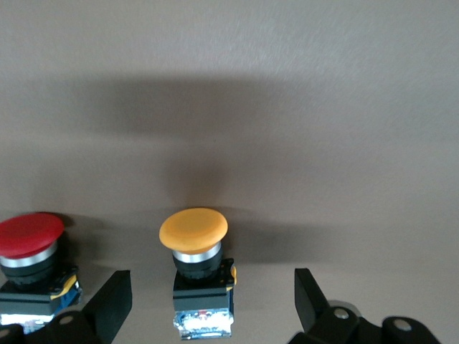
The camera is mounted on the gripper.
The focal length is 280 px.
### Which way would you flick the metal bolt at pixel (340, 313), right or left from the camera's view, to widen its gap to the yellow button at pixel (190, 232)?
right

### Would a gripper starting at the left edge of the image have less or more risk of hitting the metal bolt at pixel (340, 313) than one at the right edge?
less

